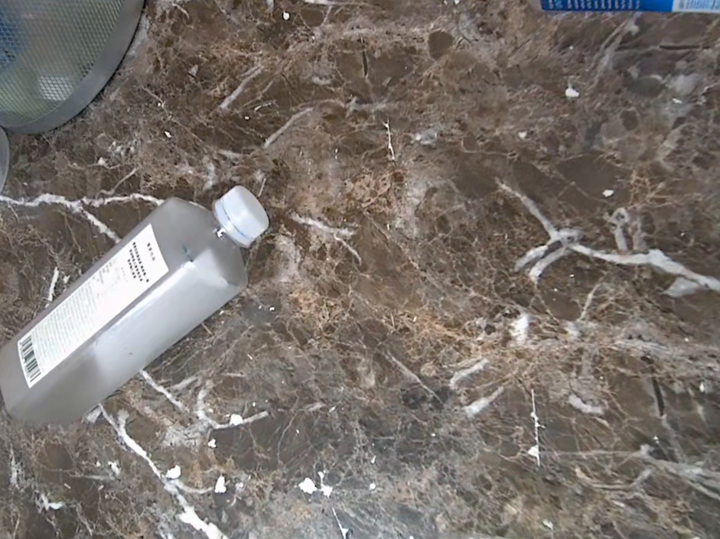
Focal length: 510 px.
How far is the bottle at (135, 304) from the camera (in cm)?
32.1
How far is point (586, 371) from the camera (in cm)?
25.1
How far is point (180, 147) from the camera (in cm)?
38.5
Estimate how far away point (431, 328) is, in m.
0.286
